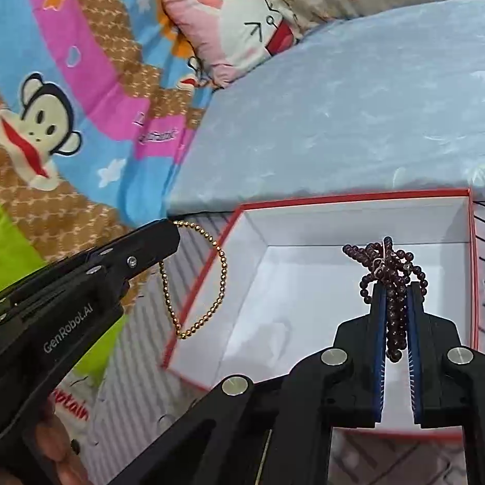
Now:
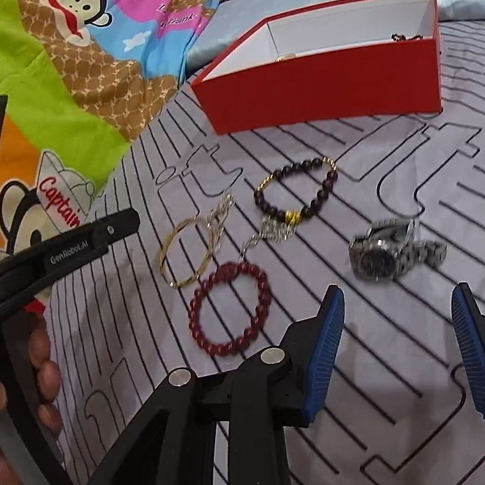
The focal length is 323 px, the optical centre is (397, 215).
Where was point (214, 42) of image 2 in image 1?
[193, 196]
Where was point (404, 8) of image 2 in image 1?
[428, 212]
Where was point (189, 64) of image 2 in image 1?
[171, 212]
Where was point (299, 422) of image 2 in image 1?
on the gripper
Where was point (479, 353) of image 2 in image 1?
on the gripper
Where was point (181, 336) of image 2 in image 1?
out of view
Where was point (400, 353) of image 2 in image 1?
out of view
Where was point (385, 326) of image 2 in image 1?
out of view
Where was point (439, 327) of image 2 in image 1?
out of view
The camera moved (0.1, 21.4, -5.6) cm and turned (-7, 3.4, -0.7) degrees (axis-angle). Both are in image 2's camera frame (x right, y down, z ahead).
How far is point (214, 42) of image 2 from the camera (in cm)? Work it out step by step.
Match in image 1: (193, 196)
Lens distortion: too large to triangulate
Depth by eye ≈ 42.3 cm
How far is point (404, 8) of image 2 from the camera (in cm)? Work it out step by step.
Match in image 1: (428, 212)
Lens distortion: too large to triangulate
Depth by eye ≈ 33.2 cm
